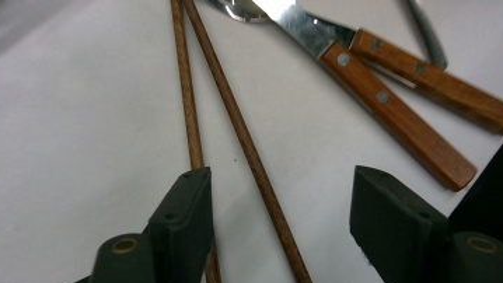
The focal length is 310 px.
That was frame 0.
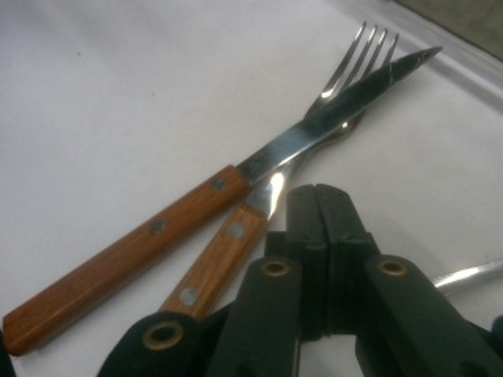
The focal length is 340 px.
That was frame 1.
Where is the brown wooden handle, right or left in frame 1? left
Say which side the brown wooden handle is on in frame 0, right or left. right
